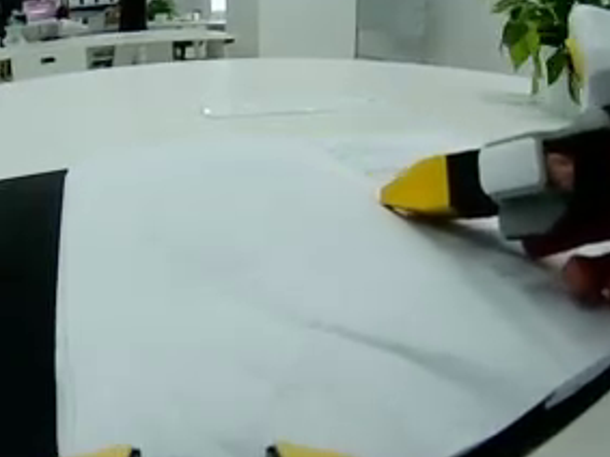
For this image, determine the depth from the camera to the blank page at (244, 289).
around 8 in

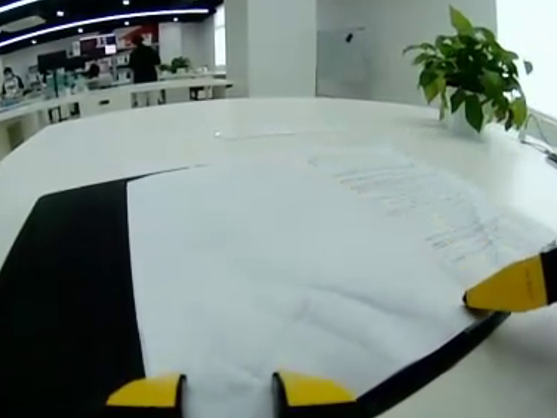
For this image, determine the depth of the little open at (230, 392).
around 4 in

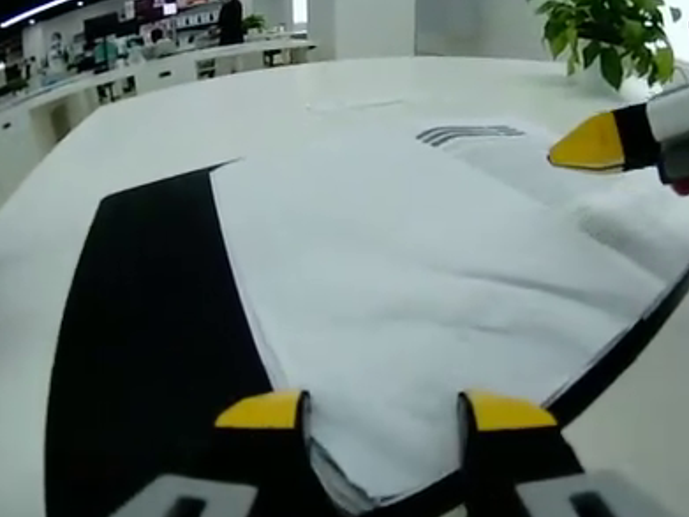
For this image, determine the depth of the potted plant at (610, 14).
around 21 in

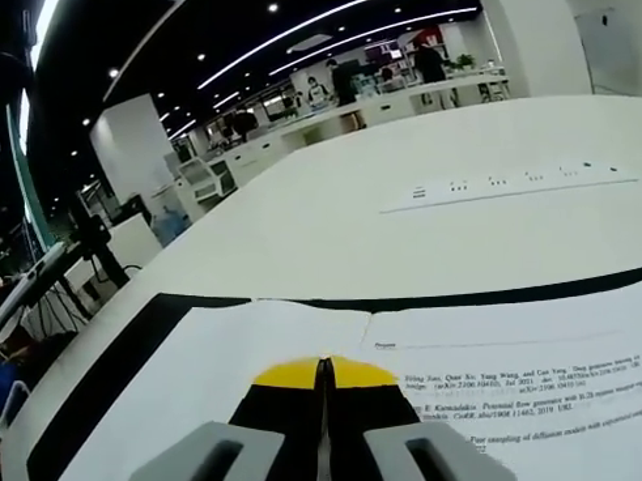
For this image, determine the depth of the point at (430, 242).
around 8 in

